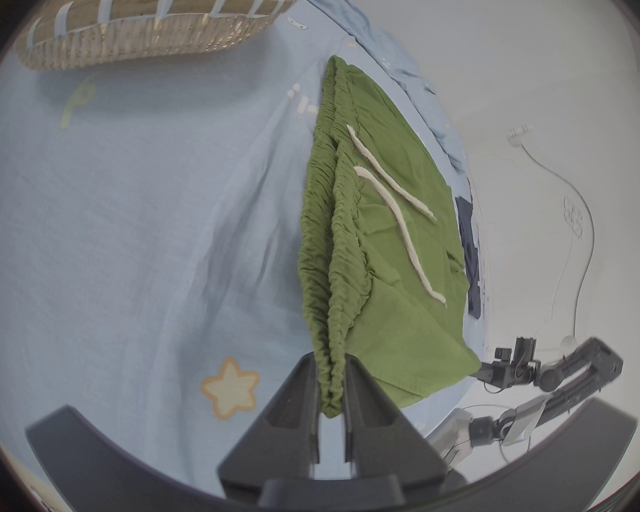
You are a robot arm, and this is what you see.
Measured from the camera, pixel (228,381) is 9 cm away.
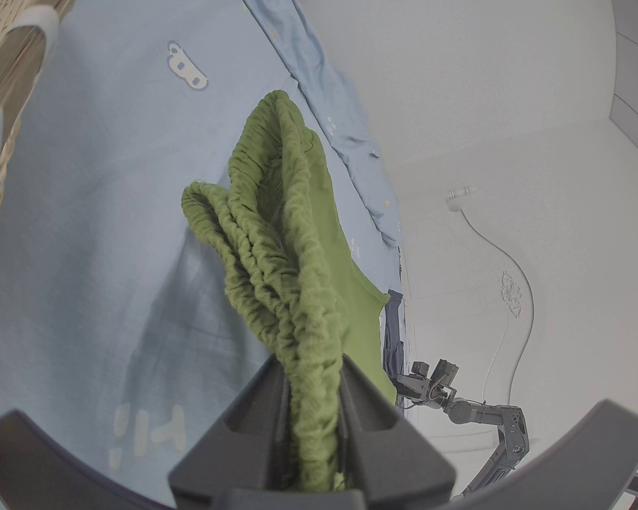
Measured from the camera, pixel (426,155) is 154 cm away.
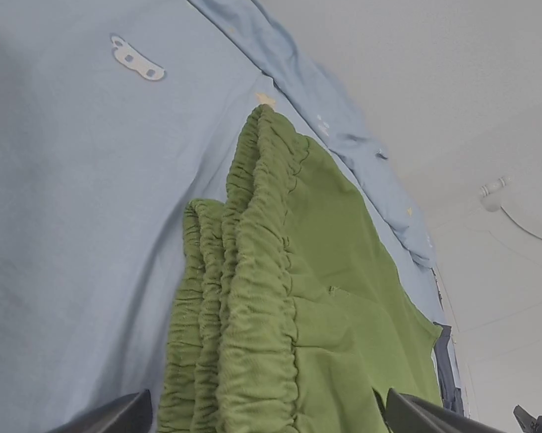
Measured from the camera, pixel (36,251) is 6 cm away.
